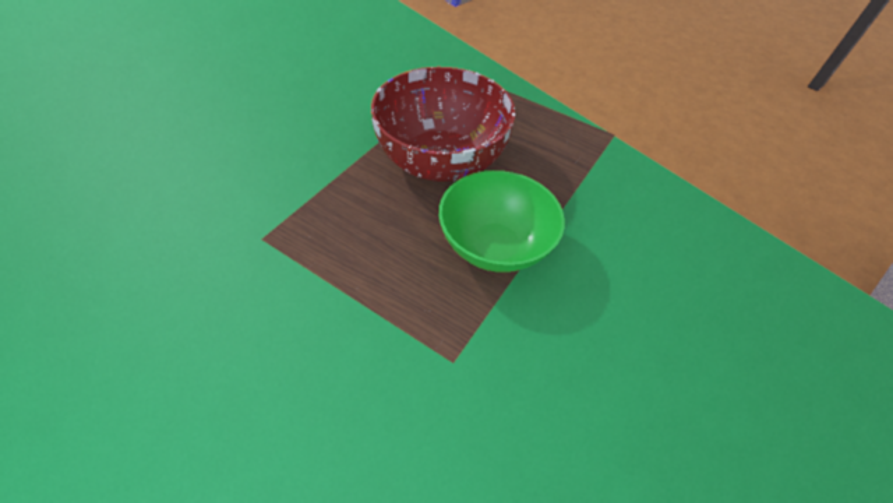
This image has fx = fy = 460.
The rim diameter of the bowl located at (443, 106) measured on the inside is 177 mm.
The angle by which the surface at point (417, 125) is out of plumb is 49 deg.
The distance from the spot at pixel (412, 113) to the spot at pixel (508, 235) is 242 mm.
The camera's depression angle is 52 deg.
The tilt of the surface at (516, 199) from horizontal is 57 deg.
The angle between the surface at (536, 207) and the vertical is 29 deg.
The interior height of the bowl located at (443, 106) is 77 mm.
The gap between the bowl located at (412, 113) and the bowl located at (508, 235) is 10 mm.
